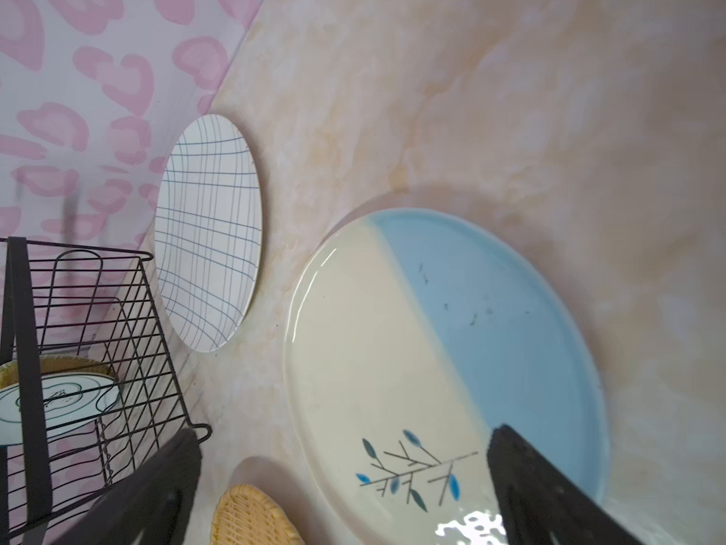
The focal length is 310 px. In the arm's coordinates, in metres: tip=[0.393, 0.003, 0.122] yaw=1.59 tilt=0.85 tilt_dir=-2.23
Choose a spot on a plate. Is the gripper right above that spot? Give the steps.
Plate: pixel (436, 346)
Going straight down, the gripper lands at: (468, 366)
Offset right in the image ≈ -0.019 m
Offset up in the image ≈ 0.008 m
Image right, in the arm's axes = (cos(yaw), sin(yaw)) = (cos(1.59), sin(1.59)) = (-0.019, 1.000)
Image up, in the arm's axes = (-sin(yaw), cos(yaw)) = (-1.000, -0.019)
Move = offset right * image right + offset up * image up = -0.019 * (-0.019, 1.000) + 0.008 * (-1.000, -0.019) = (-0.008, -0.019) m
New position = tip + move = (0.393, 0.003) + (-0.008, -0.019) = (0.385, -0.016) m
Length of the move = sqrt((-0.008)^2 + (-0.019)^2) = 0.021 m
Lined up (within 0.02 m)? 0.021 >= 0.02, so no
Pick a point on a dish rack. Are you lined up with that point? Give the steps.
Dish rack: pixel (46, 491)
Going straight down, the gripper lands at: (468, 366)
Offset right in the image ≈ -0.286 m
Offset up in the image ≈ -0.116 m
Image right, in the arm's axes = (cos(yaw), sin(yaw)) = (cos(1.59), sin(1.59)) = (-0.019, 1.000)
Image up, in the arm's axes = (-sin(yaw), cos(yaw)) = (-1.000, -0.019)
Move = offset right * image right + offset up * image up = -0.286 * (-0.019, 1.000) + (-0.116) * (-1.000, -0.019) = (0.121, -0.284) m
New position = tip + move = (0.393, 0.003) + (0.121, -0.284) = (0.514, -0.281) m
Length of the move = sqrt(0.121^2 + (-0.284)^2) = 0.309 m
Lined up (within 0.02 m)? 0.309 >= 0.02, so no
